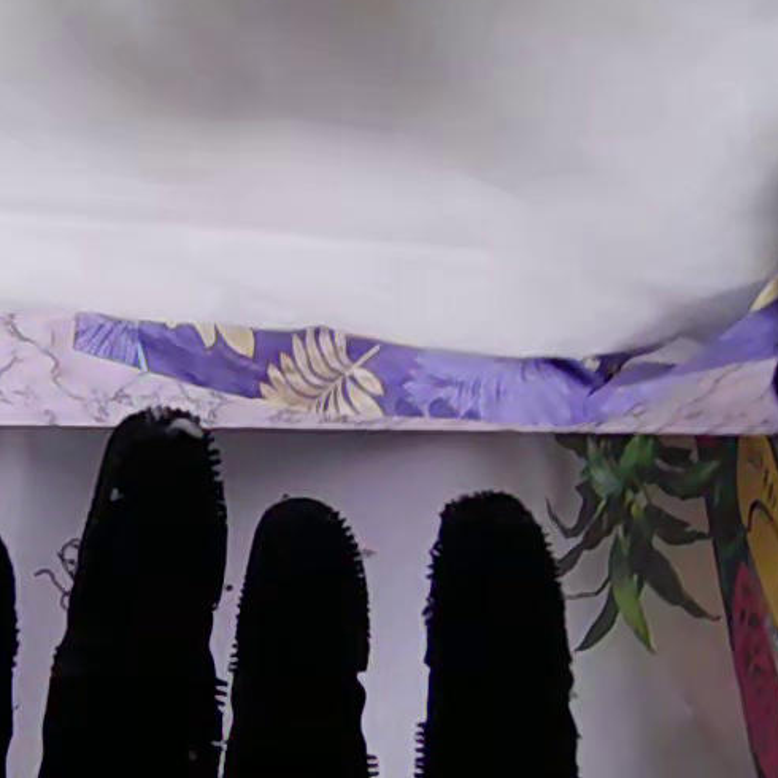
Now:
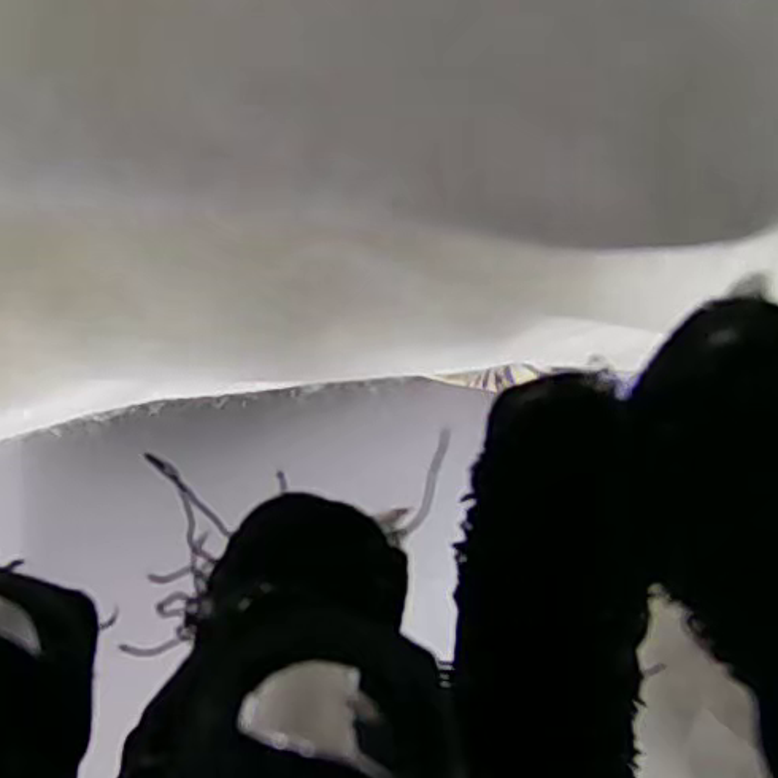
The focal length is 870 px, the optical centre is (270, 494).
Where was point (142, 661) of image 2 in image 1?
hidden
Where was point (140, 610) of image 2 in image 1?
hidden
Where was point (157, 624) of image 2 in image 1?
hidden
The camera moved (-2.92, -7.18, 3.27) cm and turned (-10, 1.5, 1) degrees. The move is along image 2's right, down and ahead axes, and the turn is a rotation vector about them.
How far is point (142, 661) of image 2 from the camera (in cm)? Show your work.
Match in image 1: hidden, so can't triangulate
Depth by eye ≈ 53.1 cm
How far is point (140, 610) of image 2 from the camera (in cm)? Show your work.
Match in image 1: hidden, so can't triangulate
Depth by eye ≈ 54.0 cm
